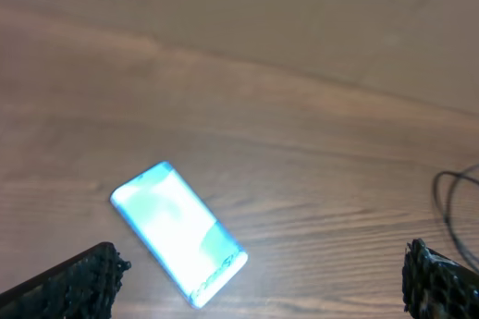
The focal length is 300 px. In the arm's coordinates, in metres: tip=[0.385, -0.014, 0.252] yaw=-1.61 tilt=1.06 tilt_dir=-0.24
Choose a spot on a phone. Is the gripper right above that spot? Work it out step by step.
Phone: pixel (194, 248)
Where the gripper would land: (177, 315)
Gap right in the image ~ 0.006 m
Gap up in the image ~ 0.066 m
Image right, in the arm's axes = (cos(yaw), sin(yaw)) = (cos(-1.61), sin(-1.61)) = (-0.039, -0.999)
Image up, in the arm's axes = (-sin(yaw), cos(yaw)) = (0.999, -0.039)
Move = gap right * image right + gap up * image up = 0.006 * (-0.039, -0.999) + 0.066 * (0.999, -0.039) = (0.066, -0.009) m
New position = tip + move = (0.385, -0.014) + (0.066, -0.009) = (0.451, -0.023) m
Length of the move = sqrt(0.066**2 + (-0.009)**2) = 0.067 m
Lined up (within 0.02 m)? 0.067 >= 0.02, so no
